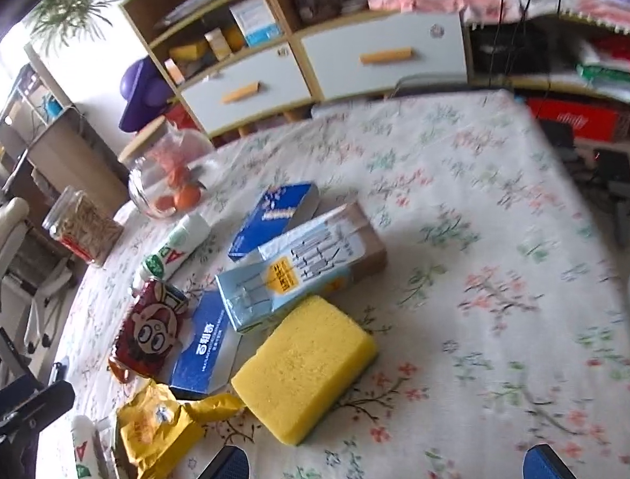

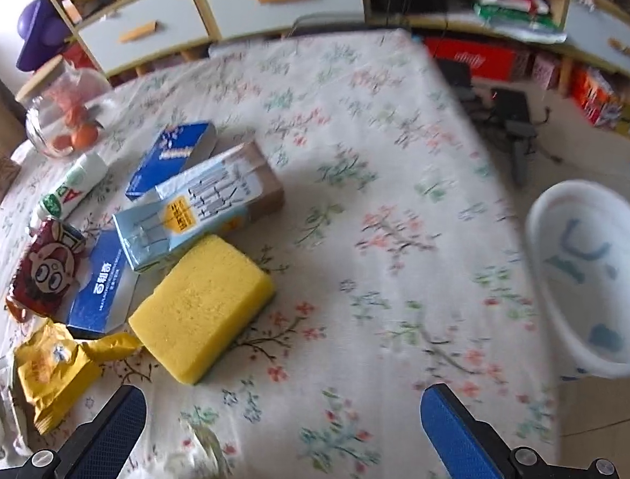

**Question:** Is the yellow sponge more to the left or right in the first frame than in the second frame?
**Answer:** Right.

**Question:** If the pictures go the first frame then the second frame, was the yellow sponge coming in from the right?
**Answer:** Yes.

